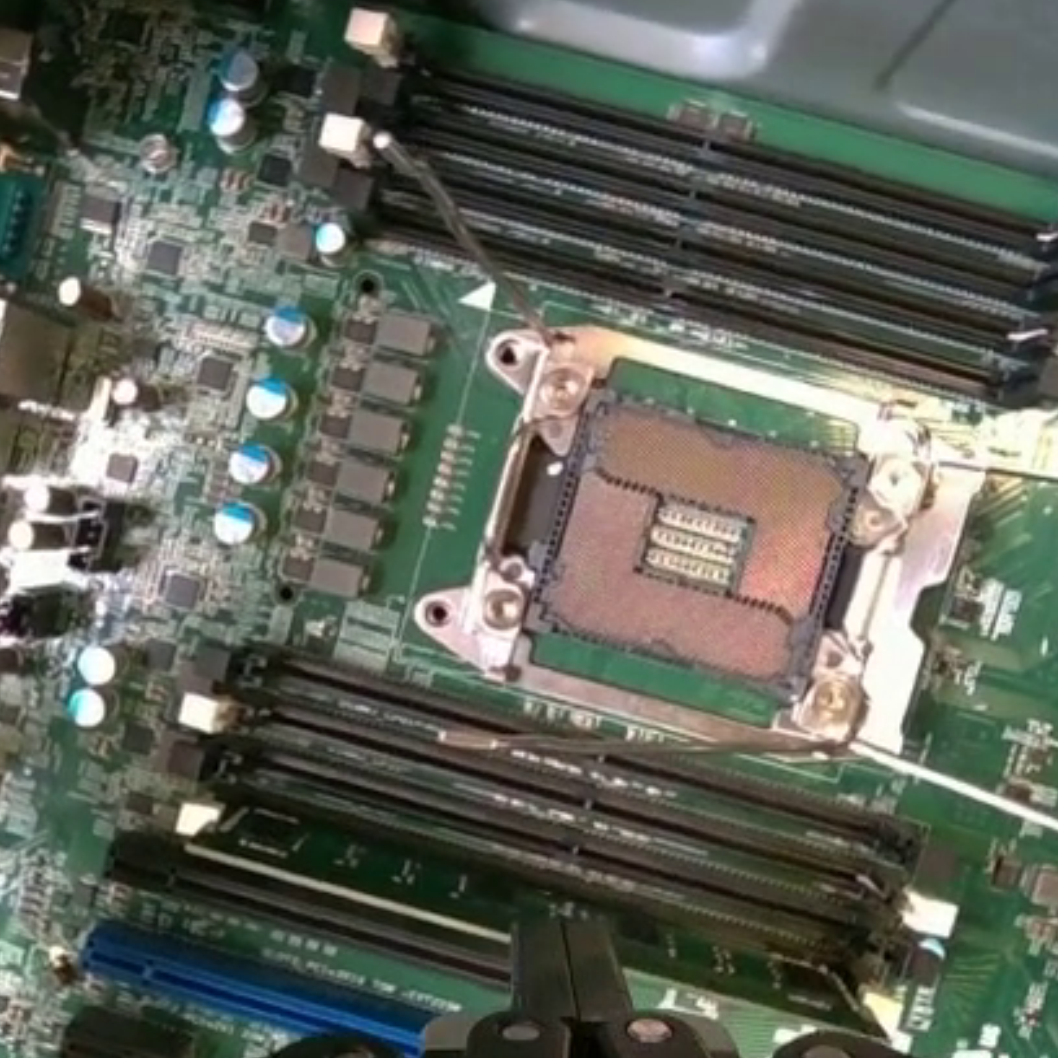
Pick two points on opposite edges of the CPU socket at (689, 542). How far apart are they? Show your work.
Actual size ≈ 8.6 cm
Endpoints: (499, 490), (914, 604)
Size in pixels = sqrt((914 - 499)^2 + (604 - 490)^2) = 430 px
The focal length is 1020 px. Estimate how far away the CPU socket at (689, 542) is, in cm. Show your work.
Distance from the camera = focal length * actual size / size in pixels = 1020 * 8.6 / 430 = 20.4 cm
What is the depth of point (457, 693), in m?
0.217
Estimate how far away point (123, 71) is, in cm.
21.3
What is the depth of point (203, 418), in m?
0.216
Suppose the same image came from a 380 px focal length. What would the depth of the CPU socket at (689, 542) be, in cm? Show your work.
Distance from the camera = focal length * actual size / size in pixels = 380 * 8.6 / 430 = 7.6 cm
